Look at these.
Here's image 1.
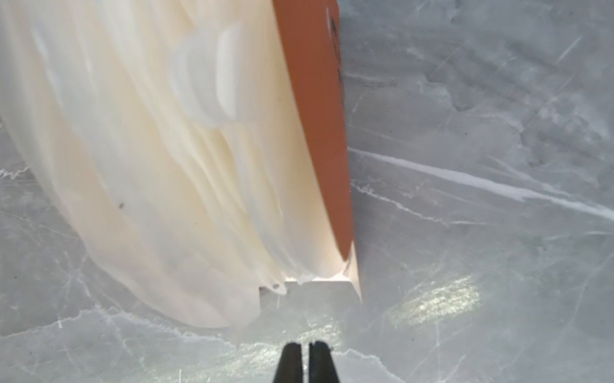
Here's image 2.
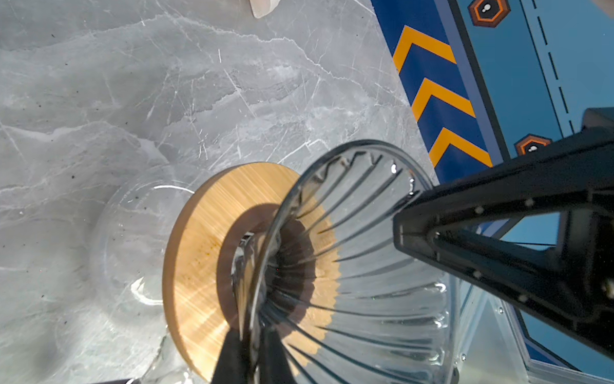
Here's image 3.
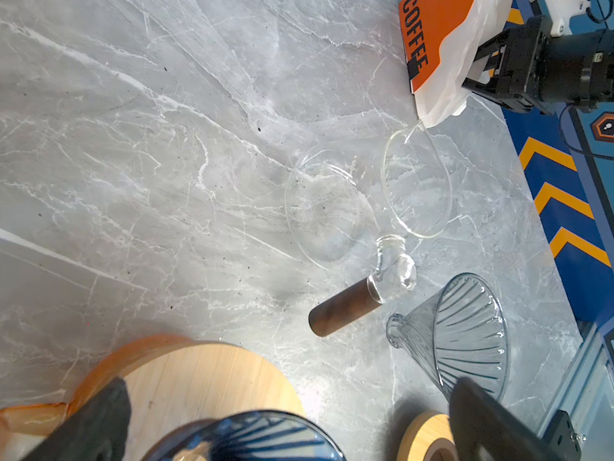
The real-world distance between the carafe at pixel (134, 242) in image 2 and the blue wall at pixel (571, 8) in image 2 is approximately 525 millimetres.
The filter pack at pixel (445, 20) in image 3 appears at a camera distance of 384 millimetres.
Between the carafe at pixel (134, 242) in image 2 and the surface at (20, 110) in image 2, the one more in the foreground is the surface at (20, 110) in image 2.
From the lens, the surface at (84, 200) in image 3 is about 216 millimetres away.
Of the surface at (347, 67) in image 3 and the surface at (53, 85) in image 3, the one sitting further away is the surface at (347, 67) in image 3.
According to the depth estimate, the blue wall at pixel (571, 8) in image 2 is 433 millimetres from the camera.
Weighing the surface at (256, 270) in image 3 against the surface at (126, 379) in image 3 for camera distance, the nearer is the surface at (126, 379) in image 3.
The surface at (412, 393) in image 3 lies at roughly 367 millimetres from the camera.
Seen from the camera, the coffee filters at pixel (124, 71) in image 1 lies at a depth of 70 millimetres.
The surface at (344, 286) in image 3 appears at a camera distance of 331 millimetres.
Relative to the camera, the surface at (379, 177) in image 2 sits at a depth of 149 millimetres.
